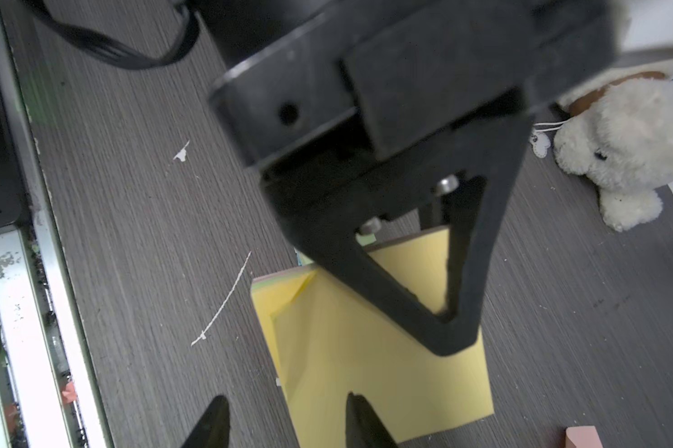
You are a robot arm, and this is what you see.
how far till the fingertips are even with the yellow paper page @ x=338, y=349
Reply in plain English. The yellow paper page @ x=338, y=349 is 1.6 cm ahead.
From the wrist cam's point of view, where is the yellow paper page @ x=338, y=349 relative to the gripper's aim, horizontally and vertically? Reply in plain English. Move 1.5 cm to the right and 0.7 cm up.
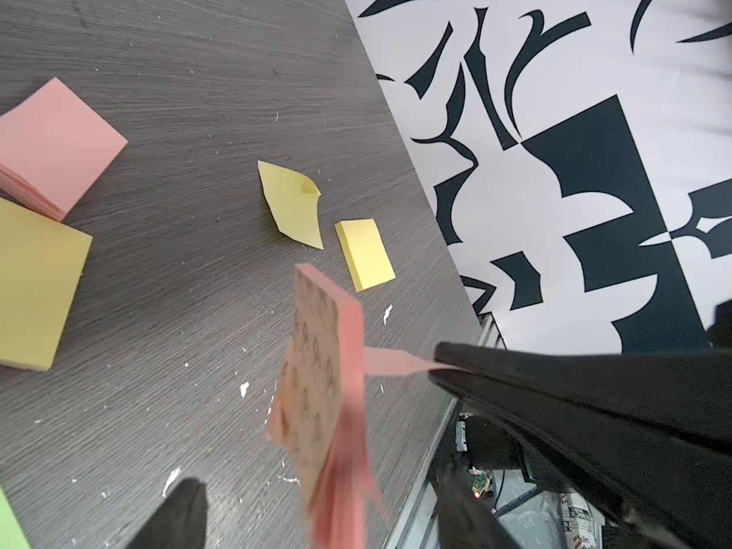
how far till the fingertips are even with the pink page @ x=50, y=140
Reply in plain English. The pink page @ x=50, y=140 is 16.8 cm ahead.
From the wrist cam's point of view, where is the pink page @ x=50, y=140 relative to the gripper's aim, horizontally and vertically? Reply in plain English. Move 14.9 cm to the left and 5.5 cm up.
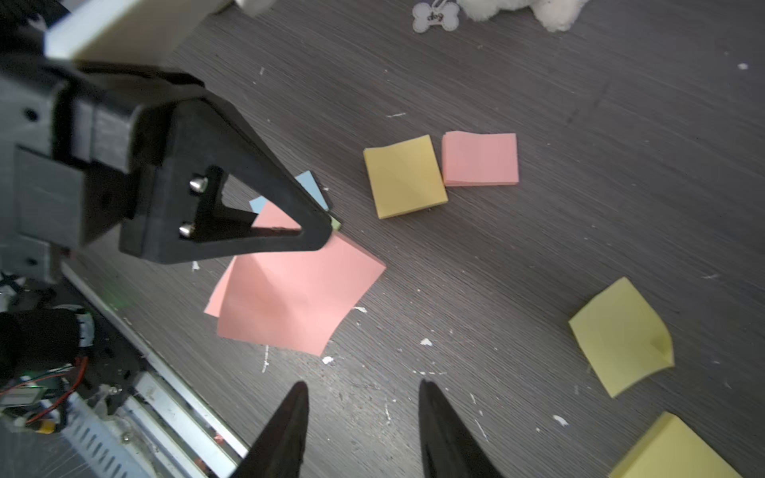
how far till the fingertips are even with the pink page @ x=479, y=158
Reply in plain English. The pink page @ x=479, y=158 is 22.6 cm ahead.
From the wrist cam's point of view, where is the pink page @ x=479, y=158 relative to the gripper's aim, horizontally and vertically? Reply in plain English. Move 11.4 cm to the right and 3.5 cm up.
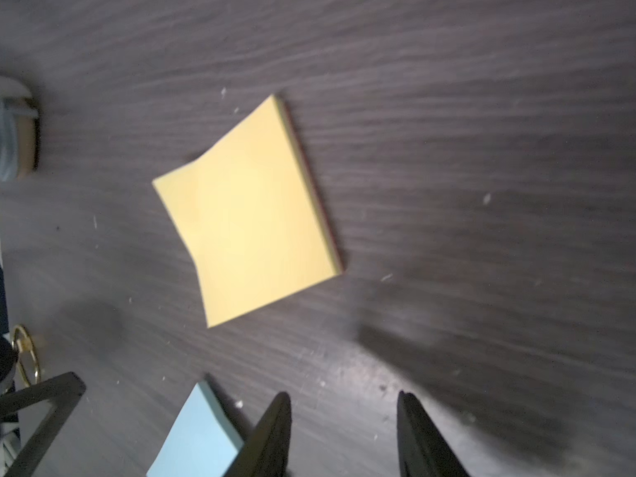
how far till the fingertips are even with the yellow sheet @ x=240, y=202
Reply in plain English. The yellow sheet is 5.9 cm ahead.
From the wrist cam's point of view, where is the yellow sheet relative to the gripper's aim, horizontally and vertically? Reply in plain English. Move 5.0 cm to the left and 4.8 cm up.
